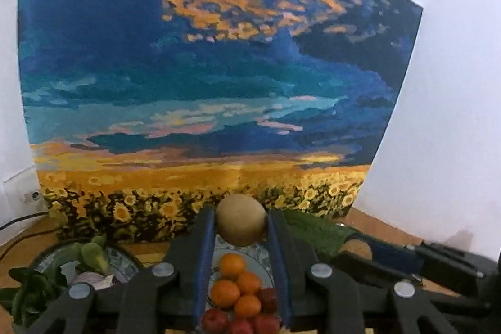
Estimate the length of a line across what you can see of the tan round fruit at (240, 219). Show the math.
Actual size ≈ 2.4 cm
Edge pixels: (240, 193), (240, 246)
Size in pixels = 246 − 193 = 53 px
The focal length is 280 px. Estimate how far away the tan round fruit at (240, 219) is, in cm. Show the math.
Depth = focal length × actual size ÷ size in pixels = 280 × 2.4 ÷ 53 = 12.7 cm
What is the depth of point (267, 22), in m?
0.259
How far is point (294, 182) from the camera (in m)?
0.392
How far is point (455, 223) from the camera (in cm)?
41.0
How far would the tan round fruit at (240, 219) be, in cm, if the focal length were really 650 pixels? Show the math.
Depth = focal length × actual size ÷ size in pixels = 650 × 2.4 ÷ 53 = 29.4 cm
